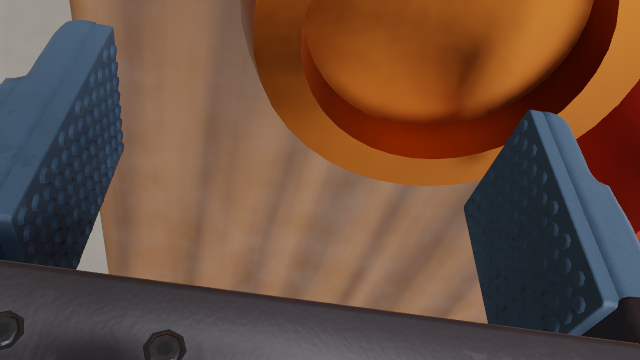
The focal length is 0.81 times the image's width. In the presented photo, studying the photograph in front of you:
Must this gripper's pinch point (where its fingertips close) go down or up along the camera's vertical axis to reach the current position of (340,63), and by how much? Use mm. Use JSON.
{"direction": "up", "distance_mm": 21}

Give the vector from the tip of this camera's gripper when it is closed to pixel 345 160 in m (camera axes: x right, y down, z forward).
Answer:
(0.009, 0.007, 0.029)

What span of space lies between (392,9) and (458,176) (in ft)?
0.184

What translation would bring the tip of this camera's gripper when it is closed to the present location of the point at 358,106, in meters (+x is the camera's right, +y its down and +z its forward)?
(0.013, -0.010, 0.033)

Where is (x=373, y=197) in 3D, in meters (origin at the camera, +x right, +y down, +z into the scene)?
(0.041, 0.013, 0.401)

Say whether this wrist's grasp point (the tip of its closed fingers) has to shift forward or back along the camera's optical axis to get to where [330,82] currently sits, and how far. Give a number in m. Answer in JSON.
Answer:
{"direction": "forward", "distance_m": 0.026}

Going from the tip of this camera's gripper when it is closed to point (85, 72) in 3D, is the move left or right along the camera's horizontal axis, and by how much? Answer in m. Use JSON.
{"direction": "left", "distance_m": 0.043}

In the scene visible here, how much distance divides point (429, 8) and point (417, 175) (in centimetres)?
5.1

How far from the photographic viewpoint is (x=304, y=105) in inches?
5.69

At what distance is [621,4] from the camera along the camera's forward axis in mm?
120

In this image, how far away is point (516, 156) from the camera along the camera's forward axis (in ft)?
0.411

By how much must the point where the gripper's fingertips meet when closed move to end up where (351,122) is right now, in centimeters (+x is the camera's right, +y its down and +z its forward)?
(1.0, -0.5, 2.6)

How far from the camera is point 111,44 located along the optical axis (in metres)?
0.110

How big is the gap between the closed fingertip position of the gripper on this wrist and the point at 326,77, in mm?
31

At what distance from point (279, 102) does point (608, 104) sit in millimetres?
89

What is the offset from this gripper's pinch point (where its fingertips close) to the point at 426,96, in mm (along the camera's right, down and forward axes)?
(34, -13, 29)

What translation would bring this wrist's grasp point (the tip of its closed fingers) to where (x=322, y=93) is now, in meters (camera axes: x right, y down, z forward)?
(0.002, -0.012, 0.019)

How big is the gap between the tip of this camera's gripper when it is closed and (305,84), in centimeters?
1.6

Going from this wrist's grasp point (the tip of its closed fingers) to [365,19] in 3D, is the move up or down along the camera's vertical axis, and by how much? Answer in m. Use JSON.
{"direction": "up", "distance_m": 0.031}

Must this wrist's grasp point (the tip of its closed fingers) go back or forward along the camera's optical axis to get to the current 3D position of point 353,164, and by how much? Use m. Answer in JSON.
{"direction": "forward", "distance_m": 0.030}
